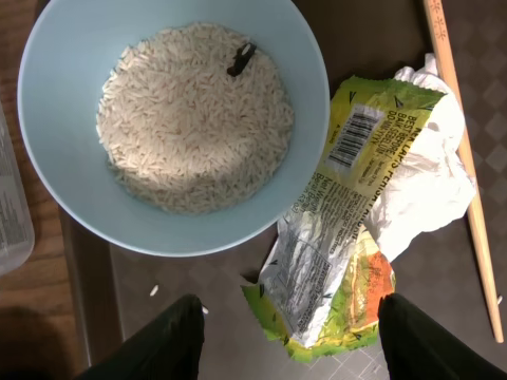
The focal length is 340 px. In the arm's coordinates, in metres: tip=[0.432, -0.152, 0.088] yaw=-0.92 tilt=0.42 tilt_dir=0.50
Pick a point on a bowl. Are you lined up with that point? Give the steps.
Bowl: pixel (85, 30)
Spot straight below the gripper: (279, 245)
Gap right in the picture ≈ -0.084 m
Gap up in the picture ≈ 0.099 m
Picture right, in the arm's axes = (cos(yaw), sin(yaw)) = (cos(-0.92), sin(-0.92)) = (0.606, -0.796)
Picture up, in the arm's axes = (-sin(yaw), cos(yaw)) = (0.796, 0.606)
Move = gap right × picture right + gap up × picture up = -0.084 × (0.606, -0.796) + 0.099 × (0.796, 0.606) = (0.028, 0.127) m
Target = tip + move = (0.432, -0.152) + (0.028, 0.127) = (0.460, -0.025) m
Distance to move = √(0.028² + 0.127²) = 0.130 m
Lined up (within 0.02 m)? 0.130 ≥ 0.02, so no
